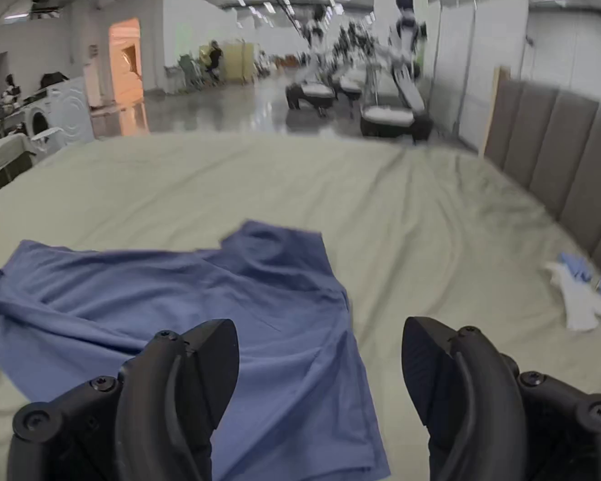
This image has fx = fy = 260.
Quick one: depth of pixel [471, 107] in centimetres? 228
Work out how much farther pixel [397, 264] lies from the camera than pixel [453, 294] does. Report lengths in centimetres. 5
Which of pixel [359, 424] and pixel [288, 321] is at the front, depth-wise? pixel [359, 424]
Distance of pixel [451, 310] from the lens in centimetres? 30
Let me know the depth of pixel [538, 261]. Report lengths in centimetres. 36
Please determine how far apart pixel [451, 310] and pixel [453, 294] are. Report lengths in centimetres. 3
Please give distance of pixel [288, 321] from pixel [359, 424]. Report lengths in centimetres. 14
